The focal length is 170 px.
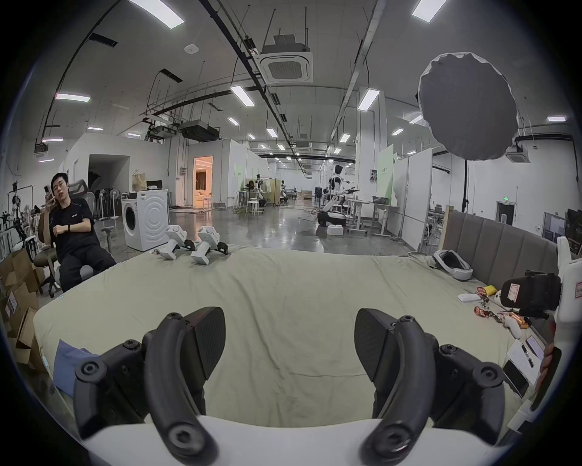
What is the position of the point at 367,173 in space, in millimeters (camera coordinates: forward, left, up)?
(5485, -2728, 2155)

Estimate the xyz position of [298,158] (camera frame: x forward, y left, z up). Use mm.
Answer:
(7090, -315, 3287)

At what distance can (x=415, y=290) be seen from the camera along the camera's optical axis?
587mm

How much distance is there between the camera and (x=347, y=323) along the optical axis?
0.44m

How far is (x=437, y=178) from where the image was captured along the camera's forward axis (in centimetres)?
607.3

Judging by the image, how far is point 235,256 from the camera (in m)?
0.90

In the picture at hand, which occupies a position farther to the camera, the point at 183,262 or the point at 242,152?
the point at 242,152

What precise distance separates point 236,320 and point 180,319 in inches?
16.65

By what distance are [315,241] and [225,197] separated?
5.14 m

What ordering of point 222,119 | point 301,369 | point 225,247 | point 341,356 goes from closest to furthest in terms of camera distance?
1. point 301,369
2. point 341,356
3. point 225,247
4. point 222,119

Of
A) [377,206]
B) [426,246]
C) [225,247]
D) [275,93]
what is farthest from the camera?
[275,93]

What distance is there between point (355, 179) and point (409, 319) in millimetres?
6452

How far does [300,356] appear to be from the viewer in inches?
12.83

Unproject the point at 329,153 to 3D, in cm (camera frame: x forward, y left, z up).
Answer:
(712.5, -176.2, 360.7)

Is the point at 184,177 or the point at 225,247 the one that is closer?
the point at 225,247

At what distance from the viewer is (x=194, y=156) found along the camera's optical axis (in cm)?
647.1

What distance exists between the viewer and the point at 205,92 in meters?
4.04

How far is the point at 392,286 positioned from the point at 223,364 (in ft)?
2.24

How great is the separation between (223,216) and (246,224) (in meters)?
1.39

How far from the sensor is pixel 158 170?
5.54 metres

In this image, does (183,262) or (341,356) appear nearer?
(341,356)

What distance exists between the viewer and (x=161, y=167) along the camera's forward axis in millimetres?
5668

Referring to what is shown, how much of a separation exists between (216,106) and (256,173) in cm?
354.9
